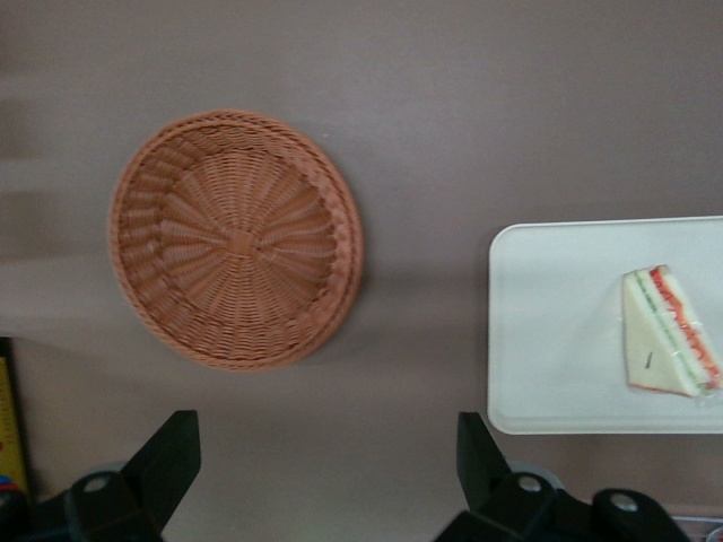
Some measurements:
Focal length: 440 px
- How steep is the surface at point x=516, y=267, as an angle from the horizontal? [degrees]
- about 1°
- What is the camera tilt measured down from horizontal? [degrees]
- about 78°
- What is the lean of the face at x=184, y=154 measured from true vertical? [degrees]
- about 29°
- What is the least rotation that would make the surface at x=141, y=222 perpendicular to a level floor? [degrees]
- about 35°
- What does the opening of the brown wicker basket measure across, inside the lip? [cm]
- about 27.4 cm
